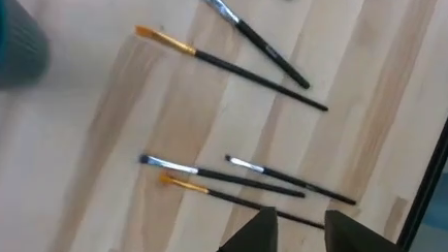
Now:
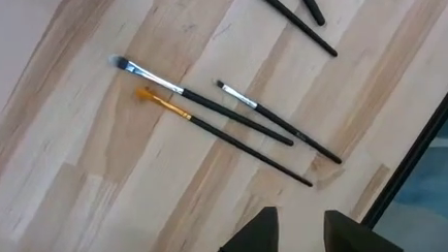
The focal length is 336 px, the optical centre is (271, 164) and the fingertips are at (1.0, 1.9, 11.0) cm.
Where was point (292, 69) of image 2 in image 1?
[289, 131]
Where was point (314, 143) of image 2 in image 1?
[325, 191]
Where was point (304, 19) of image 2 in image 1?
[290, 87]
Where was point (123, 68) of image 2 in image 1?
[145, 163]
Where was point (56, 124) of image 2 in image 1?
[99, 218]
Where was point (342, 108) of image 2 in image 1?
[344, 155]
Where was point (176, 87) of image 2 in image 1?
[191, 169]
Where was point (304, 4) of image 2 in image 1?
[287, 75]
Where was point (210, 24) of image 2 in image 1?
[210, 112]
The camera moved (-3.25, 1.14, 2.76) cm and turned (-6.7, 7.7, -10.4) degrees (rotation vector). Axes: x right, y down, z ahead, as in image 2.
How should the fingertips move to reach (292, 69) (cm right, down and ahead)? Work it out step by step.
Same point in image 1: (289, 131)
Lens distortion: small
Without the rotation = (289, 131) rotated by (6.7, -7.7, 10.4) degrees = (253, 91)
Parallax in x = 253 − 292 = -39 px
Pixels from centre = 253 − 271 = -18 px
Depth = (focal length × move right − pixels from centre × move ahead) ÷ parallax = (336 × (-3.25) − (-18) × 2.76) ÷ (-39) = (-1092 − (-49.68)) ÷ (-39) = -1042.32 ÷ (-39) = 26.7 cm
Right of the camera = (x − centre x) × depth ÷ focal length = (292 − 271) × 26.7 ÷ 336 = 1.7 cm
Down from the camera = (y − centre y) × depth ÷ focal length = (69 − 164) × 26.7 ÷ 336 = -7.5 cm
From the fingertips = (right, down, depth) − fingertips = (1.7, -7.5, 26.7) − (1.0, 1.9, 11.0) = (0.7, -9.4, 15.7) cm
If I closed now, would that point be between the fingertips? no
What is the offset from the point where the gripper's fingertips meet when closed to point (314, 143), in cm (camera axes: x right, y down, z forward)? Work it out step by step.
Same point in image 1: (325, 191)
Lens distortion: small
Without the rotation = (325, 191) rotated by (6.7, -7.7, 10.4) degrees = (277, 157)
Parallax in x = 277 − 314 = -37 px
Pixels from centre = 277 − 271 = 6 px
Depth = (focal length × move right − pixels from centre × move ahead) ÷ parallax = (336 × (-3.25) − 6 × 2.76) ÷ (-37) = (-1092 − 16.56) ÷ (-37) = -1108.56 ÷ (-37) = 30.0 cm
Right of the camera = (x − centre x) × depth ÷ focal length = (314 − 271) × 30.0 ÷ 336 = 3.8 cm
Down from the camera = (y − centre y) × depth ÷ focal length = (143 − 164) × 30.0 ÷ 336 = -1.9 cm
From the fingertips = (right, down, depth) − fingertips = (3.8, -1.9, 30.0) − (1.0, 1.9, 11.0) = (2.8, -3.8, 19.0) cm
If I closed now, would that point be between the fingertips? no
